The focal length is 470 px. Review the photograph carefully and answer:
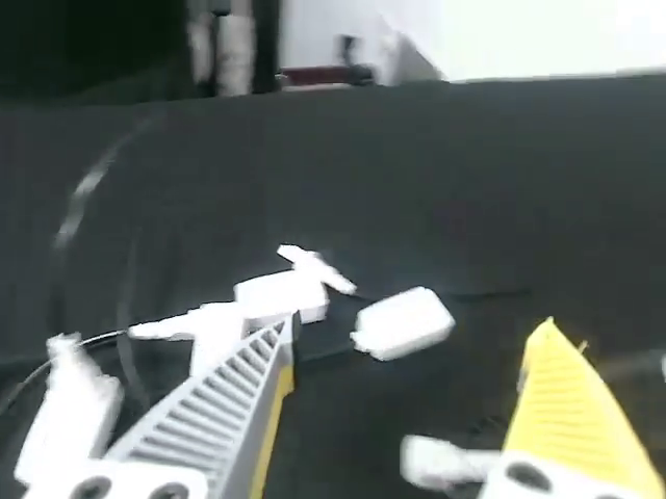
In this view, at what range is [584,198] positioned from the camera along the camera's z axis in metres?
0.407

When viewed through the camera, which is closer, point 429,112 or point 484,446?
point 484,446

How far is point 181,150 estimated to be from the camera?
15.96 inches

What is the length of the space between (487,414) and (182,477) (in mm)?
238

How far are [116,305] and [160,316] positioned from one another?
1.19 inches

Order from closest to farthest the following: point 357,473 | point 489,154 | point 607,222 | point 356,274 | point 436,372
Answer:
point 357,473, point 436,372, point 356,274, point 607,222, point 489,154

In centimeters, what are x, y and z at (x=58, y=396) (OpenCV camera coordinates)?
(-12.9, 7.5, 23.3)

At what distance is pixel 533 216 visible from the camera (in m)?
0.385

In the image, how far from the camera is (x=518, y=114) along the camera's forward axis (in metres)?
0.487

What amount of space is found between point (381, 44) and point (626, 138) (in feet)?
2.817

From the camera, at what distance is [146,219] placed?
0.349 m

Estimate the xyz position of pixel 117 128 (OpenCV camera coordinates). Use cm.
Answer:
(-17.9, -10.1, 41.7)

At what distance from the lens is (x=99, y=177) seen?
1.230 feet

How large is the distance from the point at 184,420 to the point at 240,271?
237 millimetres

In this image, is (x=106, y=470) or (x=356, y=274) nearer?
(x=106, y=470)

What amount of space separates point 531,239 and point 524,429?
1.002ft

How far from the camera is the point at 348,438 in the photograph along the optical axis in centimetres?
25.5

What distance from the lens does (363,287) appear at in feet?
1.061

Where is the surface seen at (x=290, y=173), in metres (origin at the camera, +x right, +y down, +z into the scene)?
(-0.026, -0.059, 0.397)

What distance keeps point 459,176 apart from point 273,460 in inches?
11.01

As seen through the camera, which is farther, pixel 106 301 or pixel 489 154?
pixel 489 154

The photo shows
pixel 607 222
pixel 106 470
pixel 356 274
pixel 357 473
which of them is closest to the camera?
pixel 106 470

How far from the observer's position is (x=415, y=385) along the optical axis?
0.279 m
